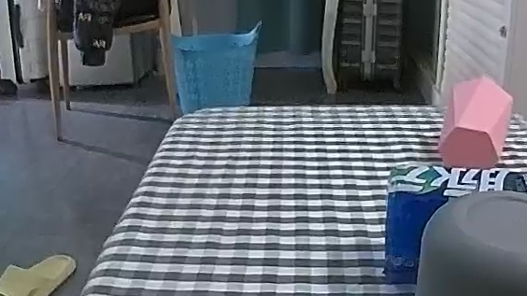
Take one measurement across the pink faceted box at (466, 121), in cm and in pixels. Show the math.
Real span ≈ 5.6 cm
Edge pixels: (444, 117), (507, 130)
Apparent span = sqrt((507 - 444)^2 + (130 - 117)^2) = 64 px
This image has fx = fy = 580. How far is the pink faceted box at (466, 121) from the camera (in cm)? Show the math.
Depth = focal length * real span / apparent span = 580 * 5.6 / 64 = 50.8 cm
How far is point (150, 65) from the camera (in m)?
2.67
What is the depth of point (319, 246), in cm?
37.8
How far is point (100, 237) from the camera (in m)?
1.35
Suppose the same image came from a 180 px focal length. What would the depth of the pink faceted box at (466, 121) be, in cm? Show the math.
Depth = focal length * real span / apparent span = 180 * 5.6 / 64 = 15.7 cm
